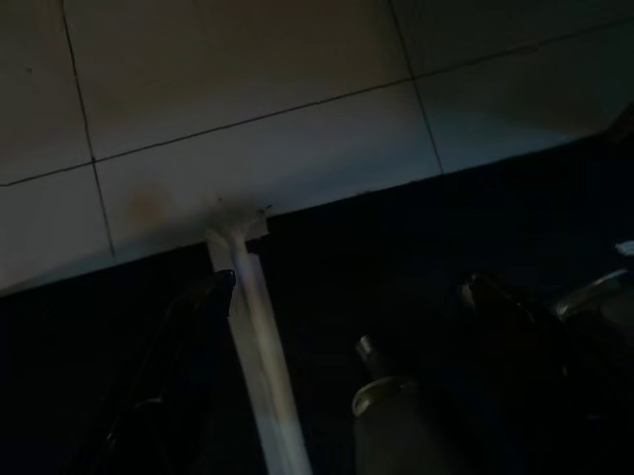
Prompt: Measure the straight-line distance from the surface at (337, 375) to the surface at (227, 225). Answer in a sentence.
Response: In the real scene, the surface at (337, 375) and the surface at (227, 225) are separated by 29.4 cm, point to point.

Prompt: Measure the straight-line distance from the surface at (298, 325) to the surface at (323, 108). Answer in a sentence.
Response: In the real scene, the surface at (298, 325) and the surface at (323, 108) are separated by 35.8 cm, point to point.

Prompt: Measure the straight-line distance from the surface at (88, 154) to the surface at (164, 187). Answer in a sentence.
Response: In the real scene, the surface at (88, 154) and the surface at (164, 187) are separated by 14.7 cm, point to point.

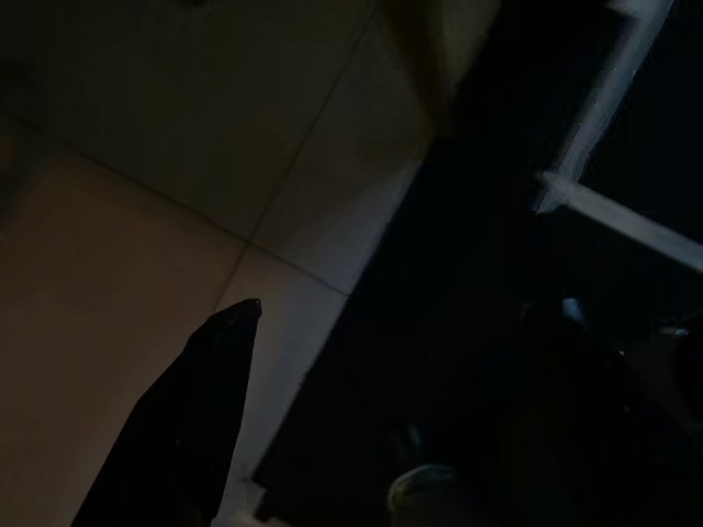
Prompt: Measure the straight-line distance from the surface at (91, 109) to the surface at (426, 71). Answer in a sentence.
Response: In the real scene, the surface at (91, 109) and the surface at (426, 71) are separated by 69.0 cm, point to point.

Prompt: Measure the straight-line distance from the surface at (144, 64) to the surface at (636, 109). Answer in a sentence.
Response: In the real scene, the surface at (144, 64) and the surface at (636, 109) are separated by 81.9 cm, point to point.

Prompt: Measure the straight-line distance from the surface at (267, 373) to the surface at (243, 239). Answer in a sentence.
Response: In the real scene, the surface at (267, 373) and the surface at (243, 239) are separated by 19.5 cm, point to point.

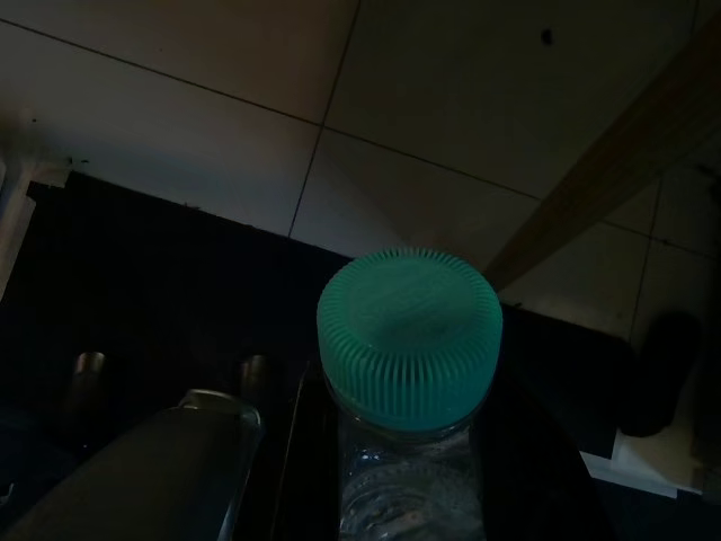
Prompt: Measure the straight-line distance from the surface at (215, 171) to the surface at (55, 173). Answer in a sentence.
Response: In the real scene, the surface at (215, 171) and the surface at (55, 173) are separated by 20.4 cm, point to point.

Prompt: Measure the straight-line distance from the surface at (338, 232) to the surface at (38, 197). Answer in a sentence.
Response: In the real scene, the surface at (338, 232) and the surface at (38, 197) are separated by 39.4 cm, point to point.

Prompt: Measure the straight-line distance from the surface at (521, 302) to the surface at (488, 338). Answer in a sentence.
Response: In the real scene, the surface at (521, 302) and the surface at (488, 338) are separated by 62.2 cm, point to point.

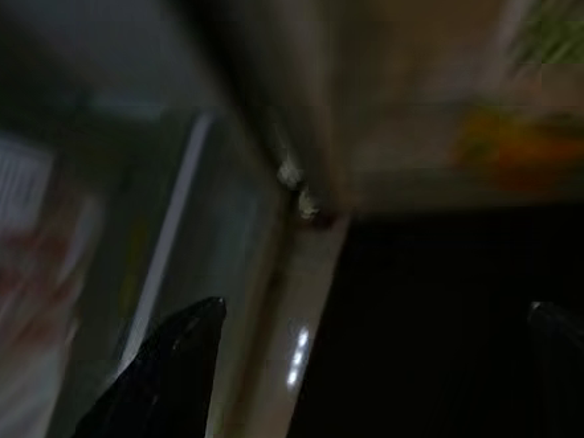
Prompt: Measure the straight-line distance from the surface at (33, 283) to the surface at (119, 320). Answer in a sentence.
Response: In the real scene, the surface at (33, 283) and the surface at (119, 320) are separated by 6.8 cm, point to point.

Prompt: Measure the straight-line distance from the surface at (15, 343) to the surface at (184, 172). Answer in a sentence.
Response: In the real scene, the surface at (15, 343) and the surface at (184, 172) are separated by 16.9 cm, point to point.

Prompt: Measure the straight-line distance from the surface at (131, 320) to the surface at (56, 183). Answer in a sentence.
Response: In the real scene, the surface at (131, 320) and the surface at (56, 183) are separated by 11.0 cm, point to point.

